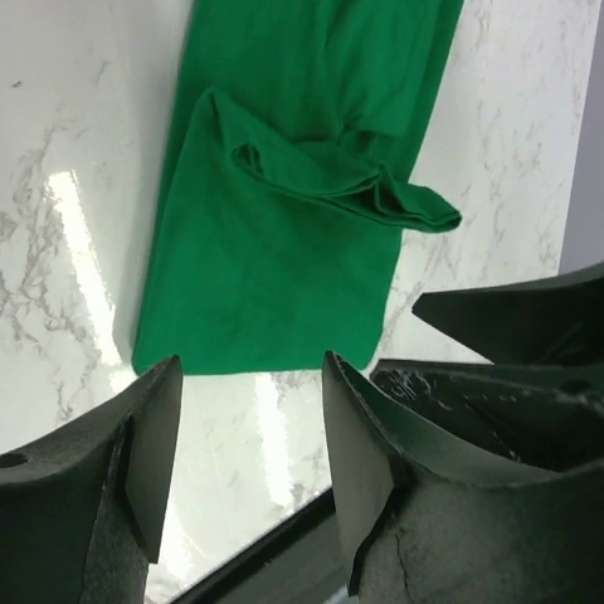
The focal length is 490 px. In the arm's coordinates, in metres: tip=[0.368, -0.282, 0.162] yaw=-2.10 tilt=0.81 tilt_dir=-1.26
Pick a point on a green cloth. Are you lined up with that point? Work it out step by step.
Green cloth: at (305, 100)
Going straight down, the gripper lands at: (91, 270)
Offset right in the image ≈ 0.131 m
Offset up in the image ≈ 0.091 m
Image right, in the arm's axes = (cos(yaw), sin(yaw)) = (cos(-2.10), sin(-2.10)) = (-0.505, -0.863)
Image up, in the arm's axes = (-sin(yaw), cos(yaw)) = (0.863, -0.505)
Move = offset right × image right + offset up × image up = 0.131 × (-0.505, -0.863) + 0.091 × (0.863, -0.505) = (0.012, -0.159) m
Target = tip + move = (0.368, -0.282) + (0.012, -0.159) = (0.380, -0.441) m
Distance to move = √(0.012² + (-0.159)²) = 0.159 m
Lined up (within 0.02 m)? 0.159 ≥ 0.02, so no
